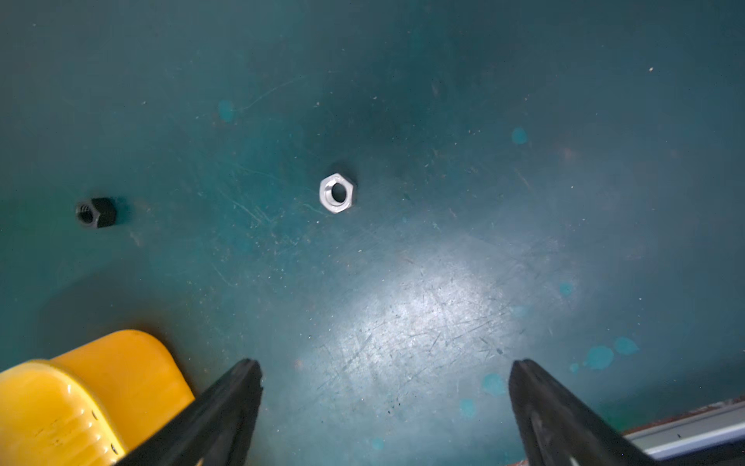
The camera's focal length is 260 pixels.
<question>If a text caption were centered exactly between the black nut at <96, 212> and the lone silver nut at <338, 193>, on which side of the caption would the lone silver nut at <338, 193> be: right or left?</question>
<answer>Right.</answer>
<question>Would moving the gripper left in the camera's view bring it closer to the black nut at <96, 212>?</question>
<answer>Yes.</answer>
